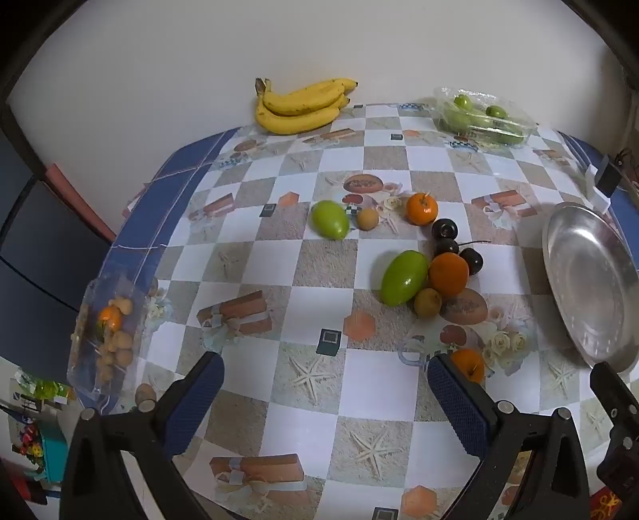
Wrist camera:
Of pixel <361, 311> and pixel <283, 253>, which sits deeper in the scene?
pixel <283, 253>

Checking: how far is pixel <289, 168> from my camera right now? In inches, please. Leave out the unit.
14.1

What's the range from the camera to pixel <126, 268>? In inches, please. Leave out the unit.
14.3

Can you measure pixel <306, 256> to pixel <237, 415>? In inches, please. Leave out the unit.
7.4

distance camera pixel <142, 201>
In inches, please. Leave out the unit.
18.7

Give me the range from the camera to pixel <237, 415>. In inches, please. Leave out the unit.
8.1

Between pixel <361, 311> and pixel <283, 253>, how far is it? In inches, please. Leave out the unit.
4.6

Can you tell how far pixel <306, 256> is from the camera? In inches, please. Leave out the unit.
10.8

